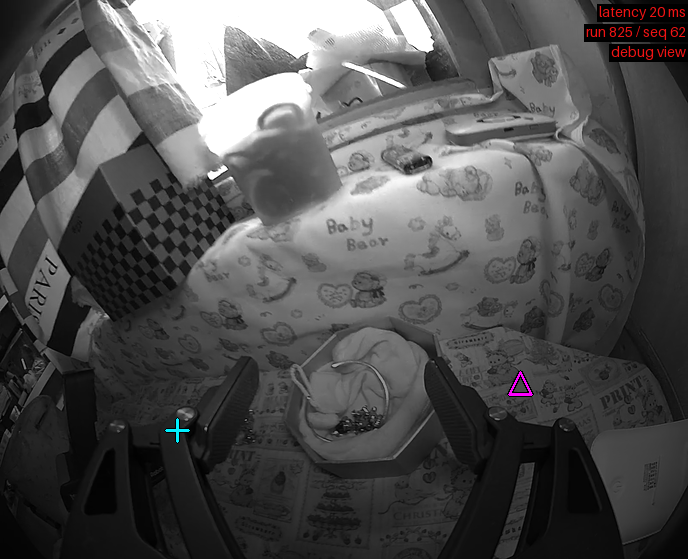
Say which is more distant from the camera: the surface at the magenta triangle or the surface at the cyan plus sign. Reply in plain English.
I'd go with the surface at the magenta triangle.
